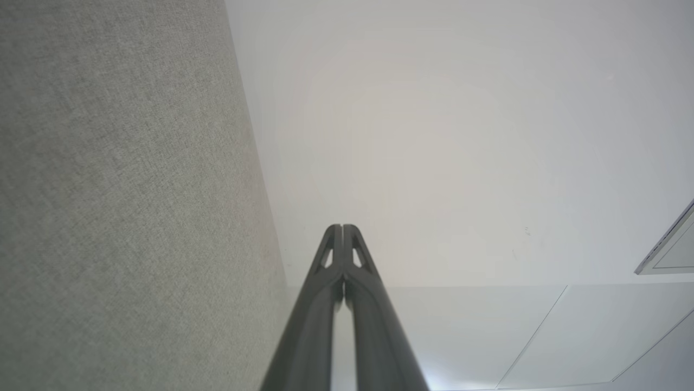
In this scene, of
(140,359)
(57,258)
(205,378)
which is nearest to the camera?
(57,258)

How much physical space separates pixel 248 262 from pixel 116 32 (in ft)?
0.883

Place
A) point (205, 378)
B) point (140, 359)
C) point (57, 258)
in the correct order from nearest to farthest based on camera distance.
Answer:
point (57, 258), point (140, 359), point (205, 378)

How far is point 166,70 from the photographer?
0.629 ft

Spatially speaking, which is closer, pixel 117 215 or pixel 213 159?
pixel 117 215

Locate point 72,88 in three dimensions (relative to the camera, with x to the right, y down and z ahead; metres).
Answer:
(-0.133, -0.050, 0.124)

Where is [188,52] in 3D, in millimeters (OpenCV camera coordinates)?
(-130, -115, 218)

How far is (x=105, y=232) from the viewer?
143mm

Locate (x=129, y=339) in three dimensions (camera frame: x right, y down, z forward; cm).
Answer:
(-13.2, 9.2, 15.8)

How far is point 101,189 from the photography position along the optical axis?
141 millimetres

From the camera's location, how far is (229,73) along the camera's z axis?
0.301 meters

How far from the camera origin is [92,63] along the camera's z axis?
0.438ft

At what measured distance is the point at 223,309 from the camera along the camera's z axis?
10.65 inches

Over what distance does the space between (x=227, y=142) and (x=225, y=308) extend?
0.580 ft

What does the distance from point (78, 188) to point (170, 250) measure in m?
0.079

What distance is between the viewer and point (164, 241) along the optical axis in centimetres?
18.7

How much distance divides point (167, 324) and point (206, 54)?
0.770 feet

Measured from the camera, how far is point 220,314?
0.266 metres

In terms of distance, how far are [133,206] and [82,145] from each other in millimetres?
45

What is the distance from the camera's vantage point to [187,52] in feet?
0.717

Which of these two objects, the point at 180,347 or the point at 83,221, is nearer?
the point at 83,221

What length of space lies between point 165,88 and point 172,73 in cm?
1.7

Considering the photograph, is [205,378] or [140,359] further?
[205,378]
